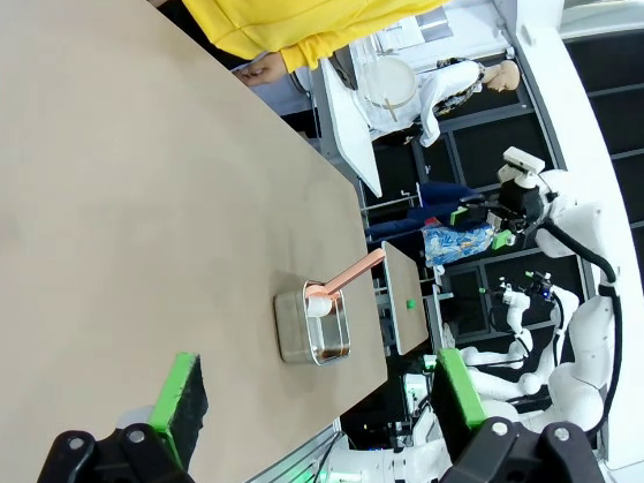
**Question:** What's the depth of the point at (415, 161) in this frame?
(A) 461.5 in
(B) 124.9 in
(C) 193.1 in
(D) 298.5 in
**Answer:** (C)

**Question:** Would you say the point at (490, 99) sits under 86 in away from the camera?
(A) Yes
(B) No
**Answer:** (B)

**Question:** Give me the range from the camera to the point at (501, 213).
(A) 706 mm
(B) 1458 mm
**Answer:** (A)

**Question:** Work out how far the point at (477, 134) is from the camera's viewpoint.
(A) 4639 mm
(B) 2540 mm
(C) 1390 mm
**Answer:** (A)

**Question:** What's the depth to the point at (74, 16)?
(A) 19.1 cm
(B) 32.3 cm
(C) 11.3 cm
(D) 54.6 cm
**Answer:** (B)

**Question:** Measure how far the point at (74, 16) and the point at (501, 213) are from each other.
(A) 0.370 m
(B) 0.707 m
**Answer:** (B)

